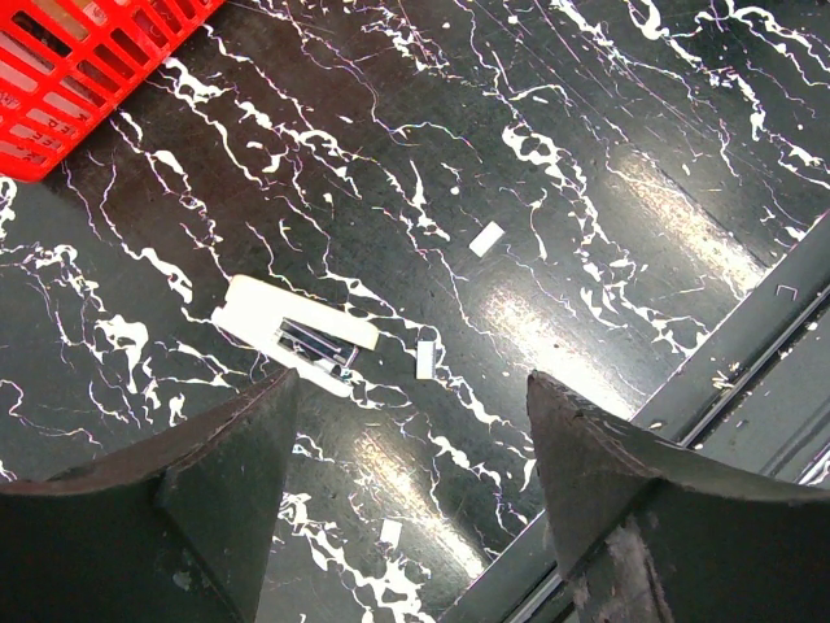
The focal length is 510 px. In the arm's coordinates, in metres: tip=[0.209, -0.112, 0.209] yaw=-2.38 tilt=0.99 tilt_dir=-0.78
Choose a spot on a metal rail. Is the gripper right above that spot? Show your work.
Metal rail: pixel (728, 378)
Spot straight below the gripper: (424, 380)
Offset right in the image ≈ 0.216 m
Offset up in the image ≈ 0.004 m
Image right, in the arm's axes = (cos(yaw), sin(yaw)) = (cos(-2.38), sin(-2.38)) = (-0.724, -0.690)
Image up, in the arm's axes = (-sin(yaw), cos(yaw)) = (0.690, -0.724)
Move = offset right × image right + offset up × image up = 0.216 × (-0.724, -0.690) + 0.004 × (0.690, -0.724) = (-0.154, -0.152) m
Goal = tip + move = (0.209, -0.112) + (-0.154, -0.152) = (0.055, -0.264) m
Distance to move = √((-0.154)² + (-0.152)²) = 0.216 m
Lined up (within 0.02 m)? 0.216 ≥ 0.02, so no
